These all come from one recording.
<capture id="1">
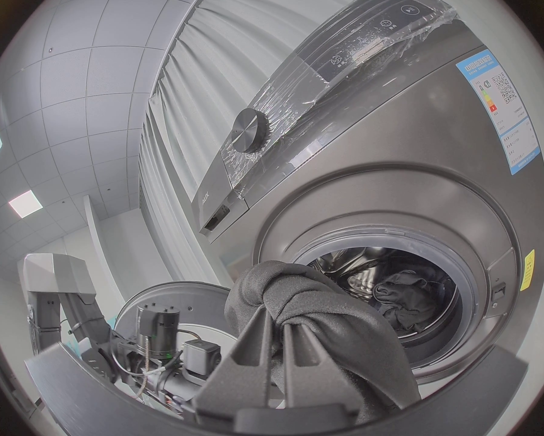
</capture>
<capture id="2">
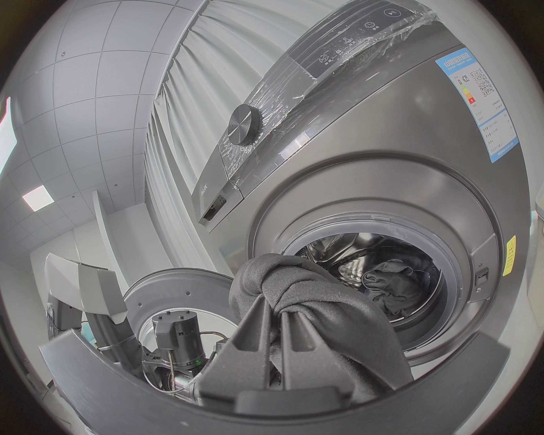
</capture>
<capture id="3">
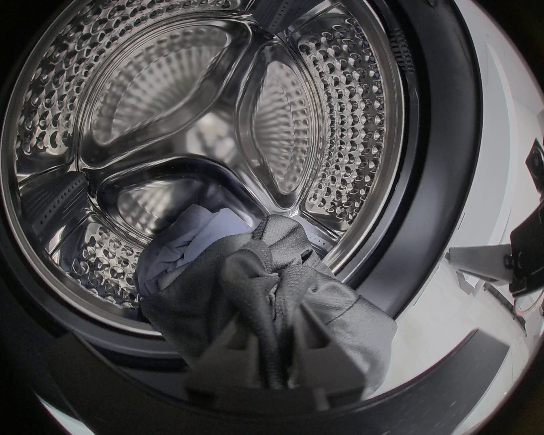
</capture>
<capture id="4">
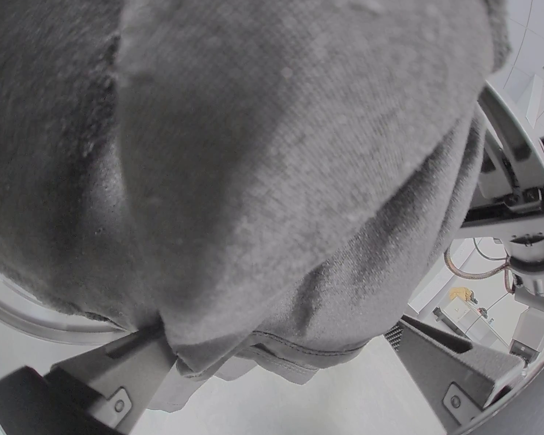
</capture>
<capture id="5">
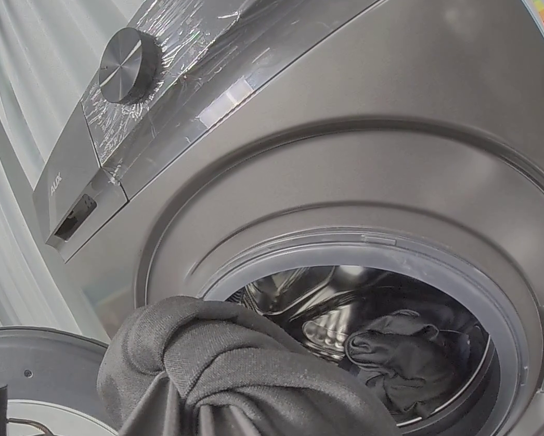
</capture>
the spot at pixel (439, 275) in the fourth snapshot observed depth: 121.6 cm
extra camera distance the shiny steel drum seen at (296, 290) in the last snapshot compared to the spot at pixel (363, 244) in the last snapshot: 37.5 cm
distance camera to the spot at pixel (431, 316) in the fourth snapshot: 152.7 cm
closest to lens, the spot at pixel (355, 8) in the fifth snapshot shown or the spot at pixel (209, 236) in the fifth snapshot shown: The spot at pixel (355, 8) in the fifth snapshot shown
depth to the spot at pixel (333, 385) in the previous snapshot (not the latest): 52.8 cm
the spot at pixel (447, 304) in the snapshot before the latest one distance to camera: 150.0 cm
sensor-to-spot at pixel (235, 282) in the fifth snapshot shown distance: 21.4 cm
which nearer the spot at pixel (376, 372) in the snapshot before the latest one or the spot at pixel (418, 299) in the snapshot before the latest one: The spot at pixel (376, 372) in the snapshot before the latest one
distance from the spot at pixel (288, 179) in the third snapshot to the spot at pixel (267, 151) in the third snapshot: 9.1 cm
